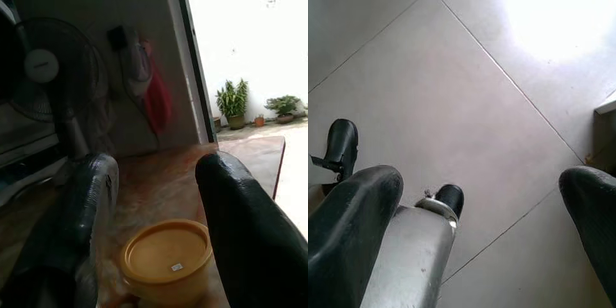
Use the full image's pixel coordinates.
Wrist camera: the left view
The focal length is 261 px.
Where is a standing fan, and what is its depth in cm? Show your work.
Location: (52, 70)
Edges: (17, 85), (94, 90)
Size in the image = √((94 − 17)² + (90 − 85)²) = 77 px
Physical size ≈ 26.1 cm
Distance from the camera = focal length × physical size / size in the image = 261 × 26.1 / 77 = 88.5 cm
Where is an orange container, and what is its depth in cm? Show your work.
Location: (167, 257)
Edges: (119, 263), (209, 263)
Size in the image = 209 − 119 = 90 px
Physical size ≈ 11.5 cm
Distance from the camera = focal length × physical size / size in the image = 261 × 11.5 / 90 = 33.4 cm
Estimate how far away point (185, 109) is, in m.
1.041
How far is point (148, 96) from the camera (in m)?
1.058
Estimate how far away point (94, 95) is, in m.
1.165
